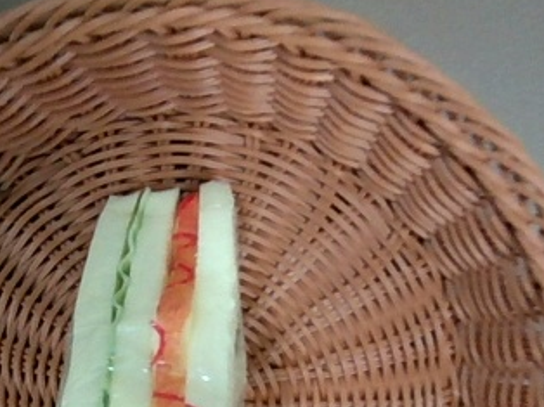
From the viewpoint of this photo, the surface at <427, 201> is 0.239 m away.
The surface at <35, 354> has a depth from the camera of 0.260 m.
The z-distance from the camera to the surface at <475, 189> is 0.219 m.
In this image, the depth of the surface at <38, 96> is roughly 0.234 m.
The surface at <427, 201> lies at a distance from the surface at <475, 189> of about 0.023 m.
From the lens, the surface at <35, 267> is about 0.257 m away.
